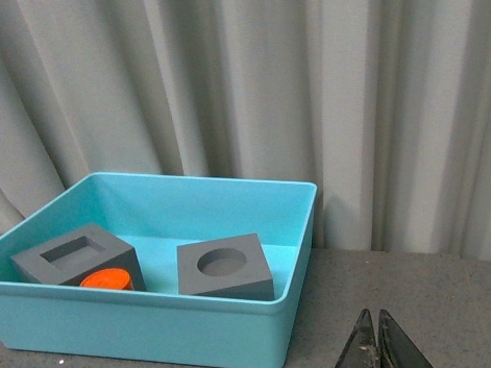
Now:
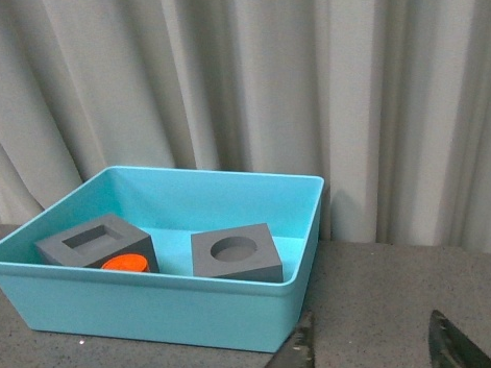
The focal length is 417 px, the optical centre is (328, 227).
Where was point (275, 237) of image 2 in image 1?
[266, 246]
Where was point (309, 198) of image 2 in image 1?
[301, 205]
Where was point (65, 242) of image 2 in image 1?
[43, 255]
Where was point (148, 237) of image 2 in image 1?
[132, 249]
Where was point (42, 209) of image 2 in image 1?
[22, 218]
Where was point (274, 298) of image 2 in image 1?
[264, 317]
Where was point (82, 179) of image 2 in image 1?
[65, 187]
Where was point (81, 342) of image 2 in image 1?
[61, 362]
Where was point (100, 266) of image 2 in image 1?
[80, 282]
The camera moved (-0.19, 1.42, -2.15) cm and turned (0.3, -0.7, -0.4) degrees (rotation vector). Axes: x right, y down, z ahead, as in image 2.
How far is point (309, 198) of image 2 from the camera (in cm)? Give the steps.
Match in image 1: (301, 205)
Lens distortion: small
Corrected for the turn = (301, 205) rotated by (-0.3, 0.7, 0.4) degrees = (306, 207)
Shift in y = 207 − 198 = 9 px, too small to triangulate
Depth ≈ 59.1 cm
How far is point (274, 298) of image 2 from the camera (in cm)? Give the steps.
Match in image 1: (264, 317)
Lens distortion: small
Corrected for the turn = (264, 317) rotated by (-0.3, 0.7, 0.4) degrees = (269, 319)
Shift in y = 319 − 298 = 21 px
Pixels from centre = 319 − 227 = 92 px
Depth = (focal length × move down − pixels from centre × move ahead) / shift = (417 × 1.42 − 92 × (-2.15)) / 21 = (592.14 − (-197.8)) / 21 = 789.94 / 21 = 37.6 cm
